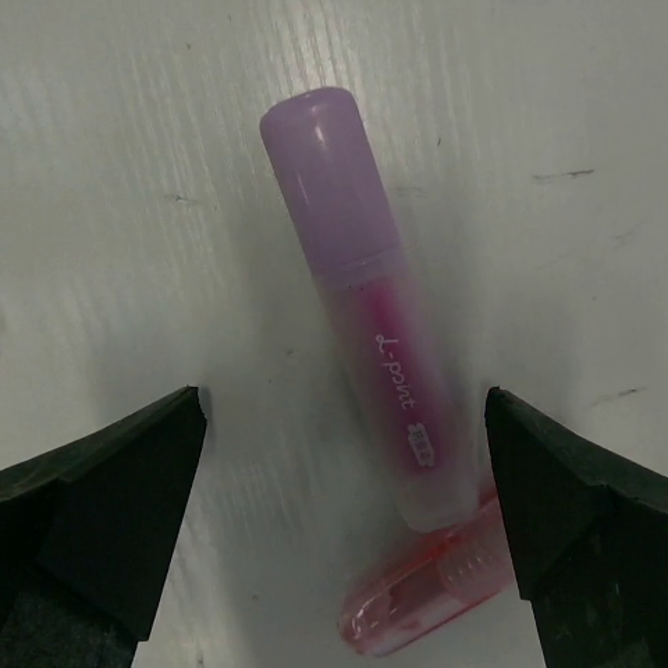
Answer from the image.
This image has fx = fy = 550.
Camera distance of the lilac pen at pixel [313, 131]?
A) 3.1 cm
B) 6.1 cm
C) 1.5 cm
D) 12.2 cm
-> D)
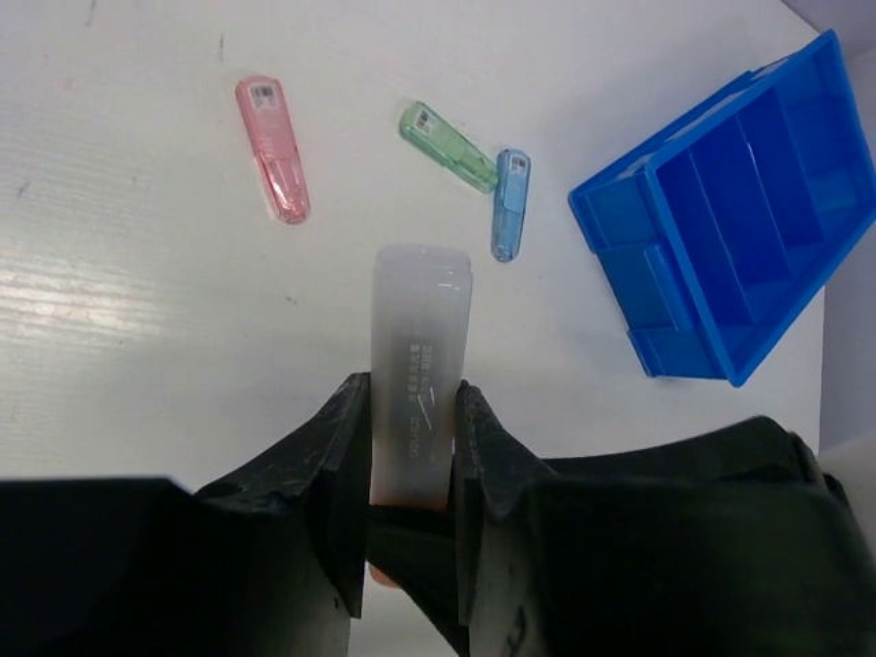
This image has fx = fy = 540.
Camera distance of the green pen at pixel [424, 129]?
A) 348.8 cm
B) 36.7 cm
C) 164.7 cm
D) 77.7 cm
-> B)
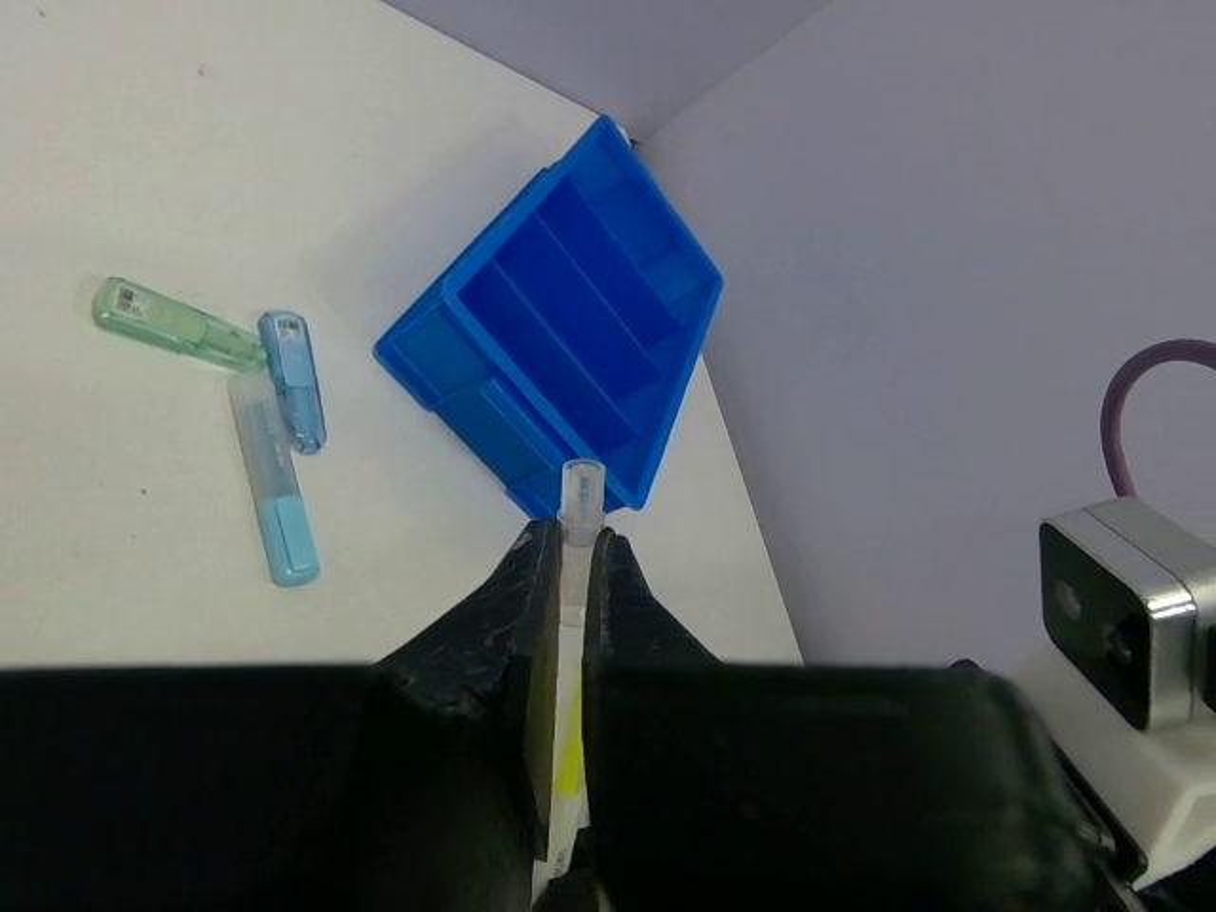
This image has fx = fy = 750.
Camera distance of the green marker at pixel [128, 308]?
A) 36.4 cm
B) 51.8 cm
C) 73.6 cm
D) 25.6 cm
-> A)
